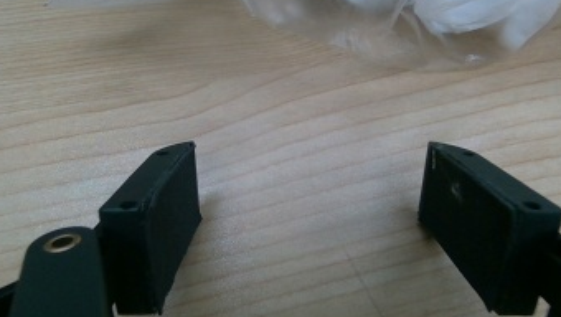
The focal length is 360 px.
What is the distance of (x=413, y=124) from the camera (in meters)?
0.123

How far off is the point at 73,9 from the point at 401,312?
16.8 centimetres

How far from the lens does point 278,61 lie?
0.445 ft

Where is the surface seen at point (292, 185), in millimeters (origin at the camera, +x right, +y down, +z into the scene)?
(4, 8, 112)

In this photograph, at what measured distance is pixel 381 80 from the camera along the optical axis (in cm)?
13.2

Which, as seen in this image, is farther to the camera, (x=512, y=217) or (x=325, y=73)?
(x=325, y=73)

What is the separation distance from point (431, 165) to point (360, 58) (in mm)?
65

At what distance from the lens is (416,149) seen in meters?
0.119

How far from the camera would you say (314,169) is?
0.115 metres

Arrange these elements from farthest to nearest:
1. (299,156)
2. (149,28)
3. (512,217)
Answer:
(149,28)
(299,156)
(512,217)

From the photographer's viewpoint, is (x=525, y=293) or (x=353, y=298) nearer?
(x=525, y=293)

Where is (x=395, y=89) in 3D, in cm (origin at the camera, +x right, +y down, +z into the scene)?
(4.2, -2.5, 13.0)

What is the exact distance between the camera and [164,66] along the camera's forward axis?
0.439 ft

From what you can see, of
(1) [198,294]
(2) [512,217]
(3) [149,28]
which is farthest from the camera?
(3) [149,28]

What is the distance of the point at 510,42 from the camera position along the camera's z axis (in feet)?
0.458

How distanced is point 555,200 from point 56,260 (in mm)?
134

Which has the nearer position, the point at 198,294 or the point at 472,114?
the point at 198,294

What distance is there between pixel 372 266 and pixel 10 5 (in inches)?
6.96

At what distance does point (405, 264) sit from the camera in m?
0.102

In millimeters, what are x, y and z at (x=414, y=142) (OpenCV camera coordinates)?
(45, -5, 120)

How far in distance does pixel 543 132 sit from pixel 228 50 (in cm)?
11.6

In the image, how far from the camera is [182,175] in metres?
0.082
